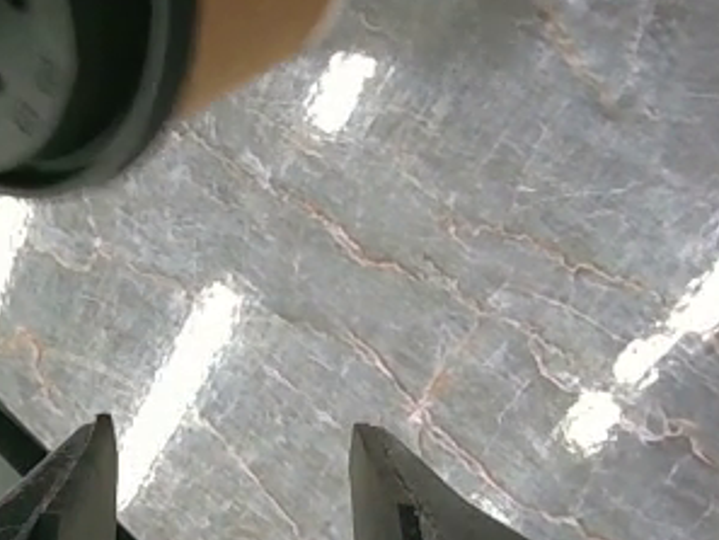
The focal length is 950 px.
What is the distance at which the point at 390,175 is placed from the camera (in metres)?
0.254

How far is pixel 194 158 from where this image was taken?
0.282 m

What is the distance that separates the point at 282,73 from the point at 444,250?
65 mm

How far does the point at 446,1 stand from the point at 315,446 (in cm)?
14.0

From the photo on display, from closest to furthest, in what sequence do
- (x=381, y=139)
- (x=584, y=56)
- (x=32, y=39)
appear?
(x=32, y=39)
(x=584, y=56)
(x=381, y=139)

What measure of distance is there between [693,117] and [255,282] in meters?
0.131

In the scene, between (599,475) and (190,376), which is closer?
(599,475)

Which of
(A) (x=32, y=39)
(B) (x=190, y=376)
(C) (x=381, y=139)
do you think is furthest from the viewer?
(B) (x=190, y=376)

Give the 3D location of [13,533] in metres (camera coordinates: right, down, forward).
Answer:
(-0.036, 0.028, 0.094)

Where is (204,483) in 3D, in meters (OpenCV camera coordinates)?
(-0.055, 0.075, 0.328)

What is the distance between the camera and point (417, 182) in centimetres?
25.1

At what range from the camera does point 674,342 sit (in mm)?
234

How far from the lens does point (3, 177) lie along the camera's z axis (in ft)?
0.588

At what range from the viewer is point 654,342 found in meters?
0.236

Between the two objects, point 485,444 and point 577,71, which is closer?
point 577,71

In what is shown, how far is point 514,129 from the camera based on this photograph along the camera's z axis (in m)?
0.235

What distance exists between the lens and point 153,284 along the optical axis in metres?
0.308

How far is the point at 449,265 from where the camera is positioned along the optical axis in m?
0.255

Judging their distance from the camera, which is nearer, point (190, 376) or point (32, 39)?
point (32, 39)

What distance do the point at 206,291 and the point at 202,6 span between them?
0.143 m

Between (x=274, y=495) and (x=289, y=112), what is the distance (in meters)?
0.129

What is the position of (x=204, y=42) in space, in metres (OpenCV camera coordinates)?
(-0.029, -0.041, 0.173)
